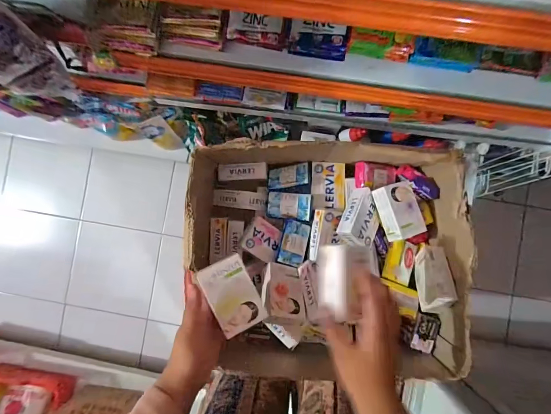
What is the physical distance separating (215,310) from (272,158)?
11.90 inches

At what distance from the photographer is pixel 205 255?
0.60 meters

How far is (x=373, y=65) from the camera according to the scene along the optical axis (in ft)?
1.56

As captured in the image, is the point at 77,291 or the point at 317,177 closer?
the point at 317,177

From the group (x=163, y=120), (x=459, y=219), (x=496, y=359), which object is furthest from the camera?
(x=496, y=359)

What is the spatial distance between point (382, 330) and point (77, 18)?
1.945ft

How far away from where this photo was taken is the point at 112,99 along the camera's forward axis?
813 mm

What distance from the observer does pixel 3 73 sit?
42.5cm

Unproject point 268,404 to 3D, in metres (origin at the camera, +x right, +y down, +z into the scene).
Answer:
(-0.014, 0.418, 0.650)

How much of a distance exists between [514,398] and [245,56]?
1.28m

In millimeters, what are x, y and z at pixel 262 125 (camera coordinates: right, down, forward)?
(-34, -206, 782)

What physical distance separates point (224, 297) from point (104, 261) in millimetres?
945

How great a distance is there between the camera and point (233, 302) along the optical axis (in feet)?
1.31

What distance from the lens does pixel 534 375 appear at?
3.157 feet

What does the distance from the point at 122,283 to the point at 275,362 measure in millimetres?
700

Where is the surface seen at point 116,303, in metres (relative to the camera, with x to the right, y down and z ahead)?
(-0.603, 0.368, 1.166)

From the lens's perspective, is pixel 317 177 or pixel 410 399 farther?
pixel 410 399

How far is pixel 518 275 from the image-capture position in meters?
1.01

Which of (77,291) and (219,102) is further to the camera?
(77,291)

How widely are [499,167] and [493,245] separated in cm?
35.9

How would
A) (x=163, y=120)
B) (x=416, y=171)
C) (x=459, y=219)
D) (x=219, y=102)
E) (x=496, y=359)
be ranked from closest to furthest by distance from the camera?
(x=459, y=219), (x=416, y=171), (x=219, y=102), (x=163, y=120), (x=496, y=359)

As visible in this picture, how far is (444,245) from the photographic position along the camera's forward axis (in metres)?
0.52

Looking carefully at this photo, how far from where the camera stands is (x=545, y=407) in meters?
0.93
